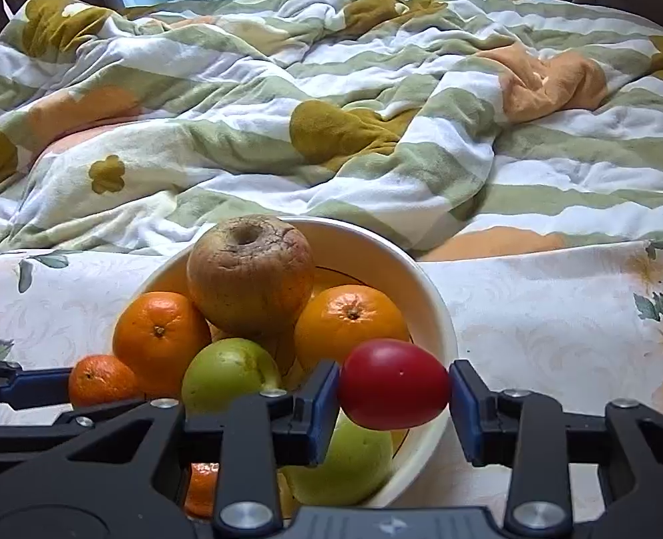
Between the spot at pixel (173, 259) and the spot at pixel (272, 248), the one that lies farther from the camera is the spot at pixel (173, 259).
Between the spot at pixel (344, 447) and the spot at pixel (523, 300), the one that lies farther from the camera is the spot at pixel (523, 300).
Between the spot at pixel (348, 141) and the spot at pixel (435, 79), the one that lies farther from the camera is the spot at pixel (435, 79).
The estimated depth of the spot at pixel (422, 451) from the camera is 20.8 cm.
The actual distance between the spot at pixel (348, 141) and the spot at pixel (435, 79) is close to 22.9 cm.
